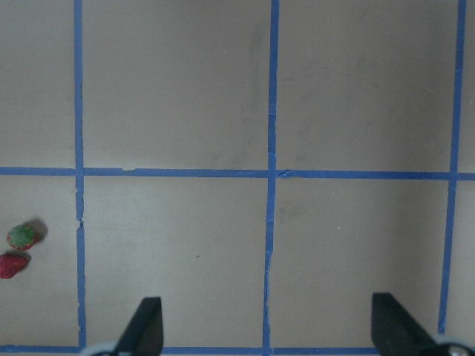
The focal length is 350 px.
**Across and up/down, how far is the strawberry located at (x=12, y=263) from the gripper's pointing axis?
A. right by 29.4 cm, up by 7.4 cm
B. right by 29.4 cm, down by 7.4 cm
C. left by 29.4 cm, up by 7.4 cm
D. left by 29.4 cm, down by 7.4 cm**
D. left by 29.4 cm, down by 7.4 cm

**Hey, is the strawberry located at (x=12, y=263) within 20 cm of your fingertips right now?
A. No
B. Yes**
A. No

